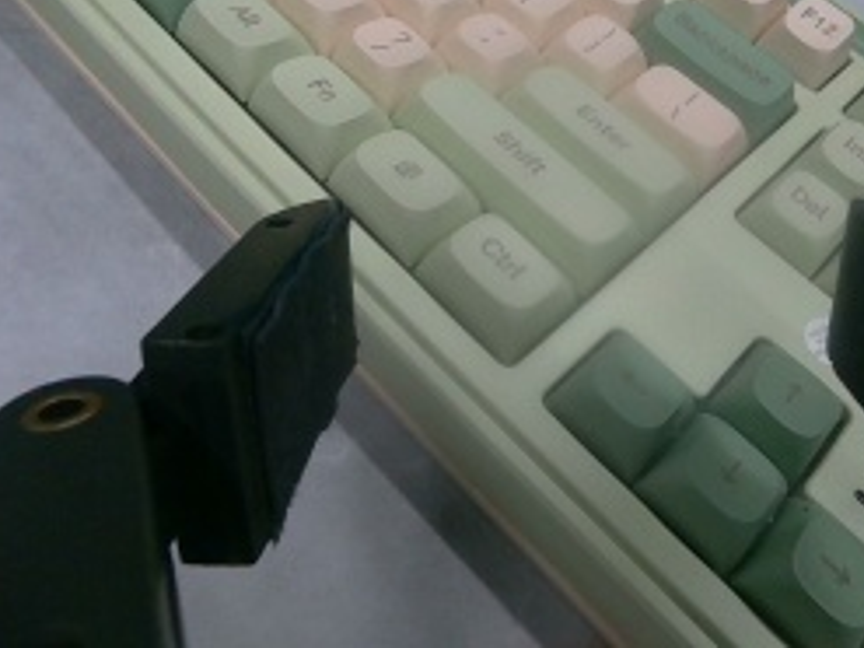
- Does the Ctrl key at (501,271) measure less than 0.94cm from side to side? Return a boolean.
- false
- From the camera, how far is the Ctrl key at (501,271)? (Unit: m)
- 0.125m
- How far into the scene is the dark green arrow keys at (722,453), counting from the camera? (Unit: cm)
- 11.4cm
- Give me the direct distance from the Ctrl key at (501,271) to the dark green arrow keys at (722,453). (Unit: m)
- 0.044m
